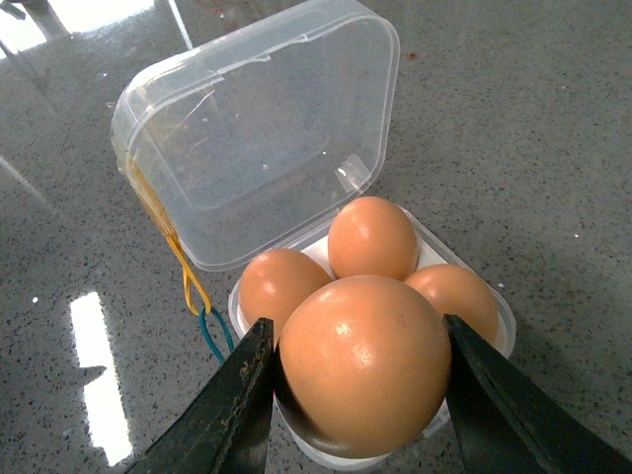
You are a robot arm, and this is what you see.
From the viewpoint of this photo, the surface at 538,96 is 28.9 centimetres away.
From the viewpoint of this photo, the egg @ 364,350 is 8.0 centimetres away.
From the viewpoint of this photo, the surface at 342,430 is 8.0 centimetres away.
From the viewpoint of this photo, the surface at 63,220 is 28.3 centimetres away.
From the viewpoint of this photo, the surface at 48,111 is 39.3 centimetres away.
From the viewpoint of this photo, the surface at 111,296 is 23.6 centimetres away.
